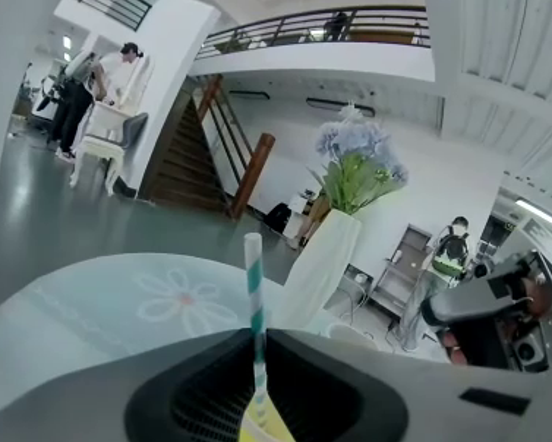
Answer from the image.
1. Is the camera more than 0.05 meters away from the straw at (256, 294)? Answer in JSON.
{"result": true}
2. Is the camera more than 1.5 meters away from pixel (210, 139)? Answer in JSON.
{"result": true}
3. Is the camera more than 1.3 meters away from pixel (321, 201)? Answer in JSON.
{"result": true}
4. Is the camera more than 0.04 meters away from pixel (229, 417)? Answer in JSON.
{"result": true}
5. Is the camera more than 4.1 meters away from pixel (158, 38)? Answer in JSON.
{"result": false}
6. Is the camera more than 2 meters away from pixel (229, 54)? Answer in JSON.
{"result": true}
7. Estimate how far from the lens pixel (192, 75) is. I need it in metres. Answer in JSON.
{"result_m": 4.13}
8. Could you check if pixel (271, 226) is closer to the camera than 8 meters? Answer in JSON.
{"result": true}
